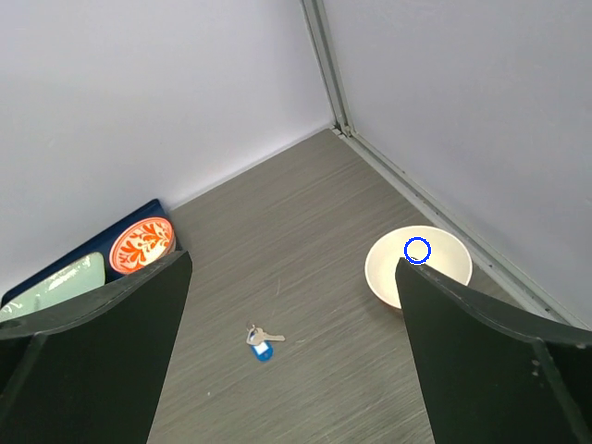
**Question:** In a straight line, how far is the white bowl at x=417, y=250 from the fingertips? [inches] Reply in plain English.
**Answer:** Distance from the fingertips to the white bowl at x=417, y=250: 13 in.

